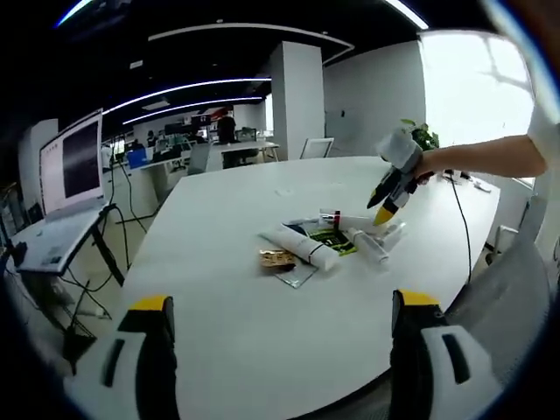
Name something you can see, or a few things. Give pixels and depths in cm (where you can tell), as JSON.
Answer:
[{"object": "potted plant", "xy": [420, 136], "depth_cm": 78.0}, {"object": "grey mesh chair", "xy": [516, 289]}]

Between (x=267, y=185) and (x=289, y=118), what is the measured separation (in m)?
2.374

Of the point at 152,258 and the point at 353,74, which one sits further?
the point at 353,74

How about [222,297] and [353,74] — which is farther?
[353,74]

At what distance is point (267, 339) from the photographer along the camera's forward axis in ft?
0.632

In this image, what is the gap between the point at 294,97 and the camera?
2589 mm

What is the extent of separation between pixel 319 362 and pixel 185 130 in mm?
5787

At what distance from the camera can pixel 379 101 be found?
7.623 feet

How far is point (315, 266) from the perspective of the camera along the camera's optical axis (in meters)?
0.317

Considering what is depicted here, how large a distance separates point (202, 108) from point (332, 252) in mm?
6434

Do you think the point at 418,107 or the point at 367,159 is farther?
the point at 418,107

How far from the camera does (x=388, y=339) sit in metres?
0.166

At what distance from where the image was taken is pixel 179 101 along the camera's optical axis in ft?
14.918

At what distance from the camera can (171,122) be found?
4.787 m

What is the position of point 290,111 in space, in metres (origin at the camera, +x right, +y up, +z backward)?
(0.105, 1.566, -2.664)

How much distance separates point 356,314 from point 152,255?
1.417ft

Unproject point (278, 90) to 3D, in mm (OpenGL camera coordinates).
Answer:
(-82, 2022, -2678)

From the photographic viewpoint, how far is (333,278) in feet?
0.936
